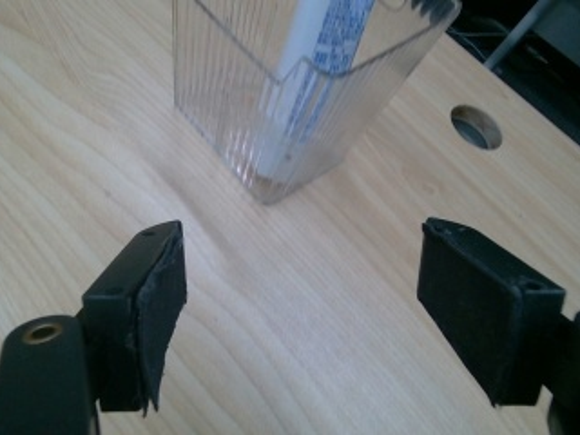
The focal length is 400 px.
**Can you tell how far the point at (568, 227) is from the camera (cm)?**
31.5 centimeters

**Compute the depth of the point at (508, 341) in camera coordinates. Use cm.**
7.0 centimeters

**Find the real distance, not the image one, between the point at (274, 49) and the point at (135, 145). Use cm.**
12.6 centimeters

